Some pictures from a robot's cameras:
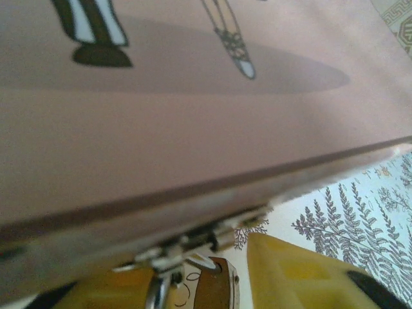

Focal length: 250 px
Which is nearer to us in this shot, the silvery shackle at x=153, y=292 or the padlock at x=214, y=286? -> I'd say the silvery shackle.
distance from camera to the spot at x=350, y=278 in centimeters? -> It's about 6.0 cm away.
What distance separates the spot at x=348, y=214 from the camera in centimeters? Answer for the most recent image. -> I'd estimate 18.5 cm.
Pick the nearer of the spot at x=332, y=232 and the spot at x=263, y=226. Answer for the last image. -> The spot at x=263, y=226 is closer.
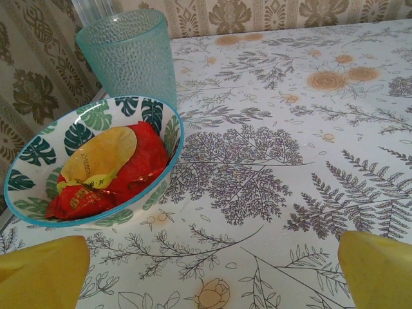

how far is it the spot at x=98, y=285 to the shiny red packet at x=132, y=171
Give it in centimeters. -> Best guess: 7.8 cm.
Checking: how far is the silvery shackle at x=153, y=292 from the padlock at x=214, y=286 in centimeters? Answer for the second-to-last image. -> I get 4.1 cm.
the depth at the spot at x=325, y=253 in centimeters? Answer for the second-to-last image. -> Roughly 15.5 cm.
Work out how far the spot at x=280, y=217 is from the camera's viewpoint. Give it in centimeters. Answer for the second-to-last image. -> I'd say 14.9 cm.
